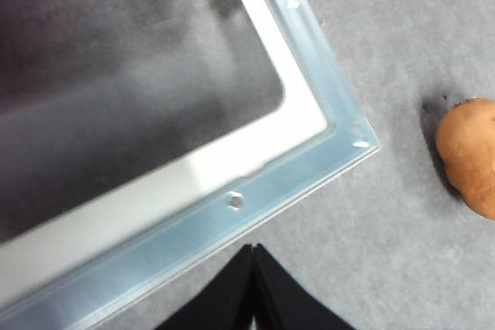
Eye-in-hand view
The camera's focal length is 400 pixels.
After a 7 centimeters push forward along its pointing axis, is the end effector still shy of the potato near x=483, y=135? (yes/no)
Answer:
Yes
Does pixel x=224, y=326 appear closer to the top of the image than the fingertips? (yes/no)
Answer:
No
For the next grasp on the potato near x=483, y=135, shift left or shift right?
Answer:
Right
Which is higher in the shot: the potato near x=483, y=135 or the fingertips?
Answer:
The potato near x=483, y=135
